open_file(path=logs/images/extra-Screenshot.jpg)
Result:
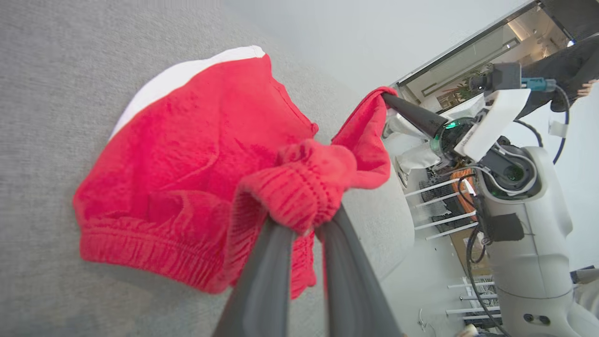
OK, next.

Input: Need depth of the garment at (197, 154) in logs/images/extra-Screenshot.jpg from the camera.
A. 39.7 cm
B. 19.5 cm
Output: B
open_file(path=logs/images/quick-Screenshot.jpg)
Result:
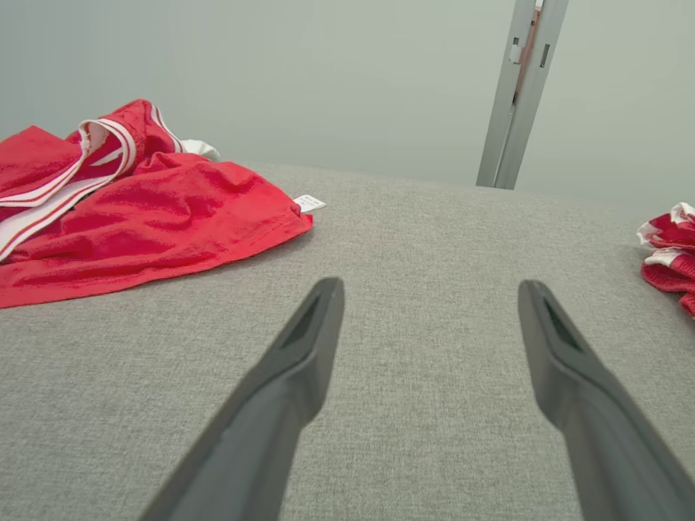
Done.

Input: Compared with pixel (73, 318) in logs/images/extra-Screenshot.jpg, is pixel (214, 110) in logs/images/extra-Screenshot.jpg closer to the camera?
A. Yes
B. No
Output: B
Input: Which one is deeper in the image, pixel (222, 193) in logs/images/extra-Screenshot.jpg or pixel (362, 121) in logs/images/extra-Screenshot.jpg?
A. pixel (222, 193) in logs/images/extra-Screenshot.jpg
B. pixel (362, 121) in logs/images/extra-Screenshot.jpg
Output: B
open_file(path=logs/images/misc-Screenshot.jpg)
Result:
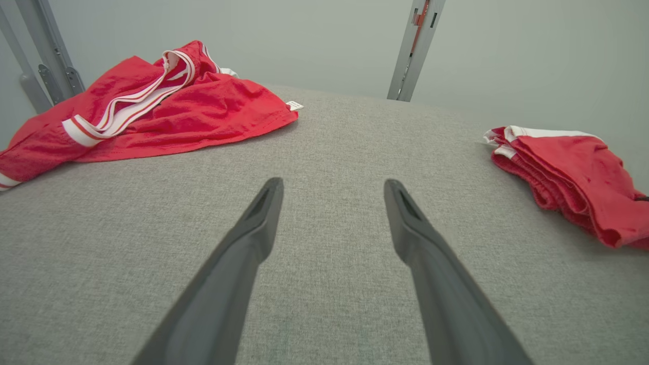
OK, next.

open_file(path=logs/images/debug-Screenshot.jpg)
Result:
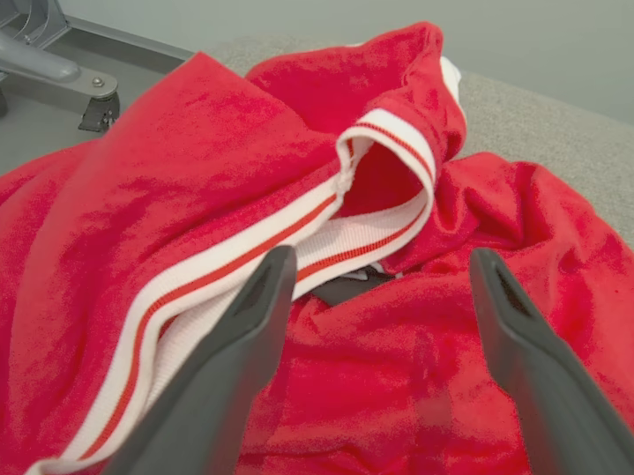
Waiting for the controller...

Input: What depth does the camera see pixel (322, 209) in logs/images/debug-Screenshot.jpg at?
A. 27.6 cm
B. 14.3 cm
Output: B
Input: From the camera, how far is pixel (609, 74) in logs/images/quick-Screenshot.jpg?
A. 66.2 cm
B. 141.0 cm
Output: A
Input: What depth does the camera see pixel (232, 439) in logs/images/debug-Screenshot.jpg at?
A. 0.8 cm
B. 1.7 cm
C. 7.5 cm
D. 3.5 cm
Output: C
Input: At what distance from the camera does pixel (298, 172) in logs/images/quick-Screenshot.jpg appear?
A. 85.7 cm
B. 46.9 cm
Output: B
